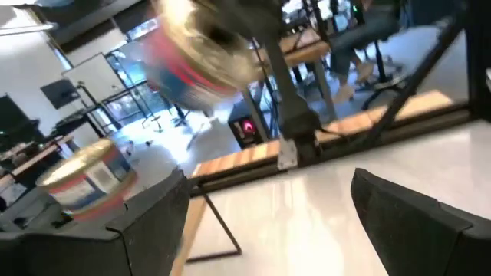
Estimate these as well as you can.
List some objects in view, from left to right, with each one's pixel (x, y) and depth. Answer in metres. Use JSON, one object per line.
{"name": "wooden desk", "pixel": [7, 179], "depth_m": 2.413}
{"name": "black monitor", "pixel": [16, 127], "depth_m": 2.870}
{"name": "black monitor", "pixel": [60, 93], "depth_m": 3.173}
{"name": "whiteboard", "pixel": [97, 76], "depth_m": 4.362}
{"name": "tin can", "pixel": [97, 179], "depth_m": 0.257}
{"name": "tin can", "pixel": [192, 59], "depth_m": 0.150}
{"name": "black computer tower", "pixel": [241, 121], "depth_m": 2.186}
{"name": "wooden desk", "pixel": [311, 48], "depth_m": 1.692}
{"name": "wooden desk", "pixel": [417, 105], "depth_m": 0.615}

